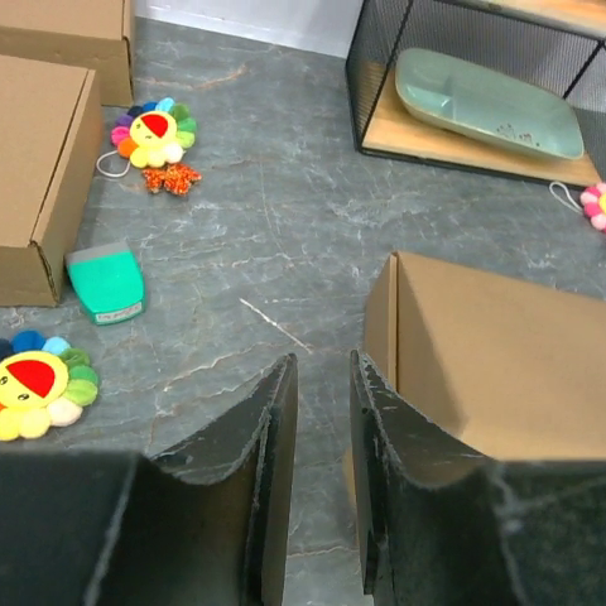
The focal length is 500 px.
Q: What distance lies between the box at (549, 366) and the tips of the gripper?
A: 6.2 inches
